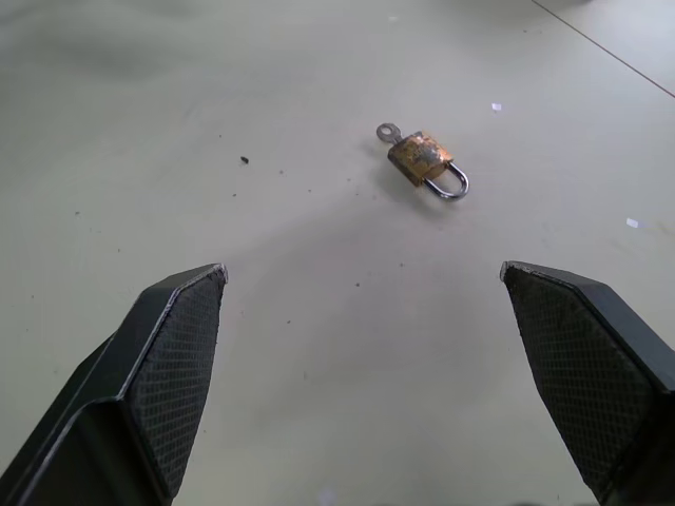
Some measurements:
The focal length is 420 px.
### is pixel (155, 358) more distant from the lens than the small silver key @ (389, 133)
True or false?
false

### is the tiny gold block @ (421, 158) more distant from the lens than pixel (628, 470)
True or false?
true

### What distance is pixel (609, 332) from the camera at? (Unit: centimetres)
7 cm

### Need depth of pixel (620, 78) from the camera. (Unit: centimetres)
23 cm

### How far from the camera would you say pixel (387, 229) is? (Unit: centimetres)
18 cm

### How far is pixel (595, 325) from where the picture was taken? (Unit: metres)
0.07 m

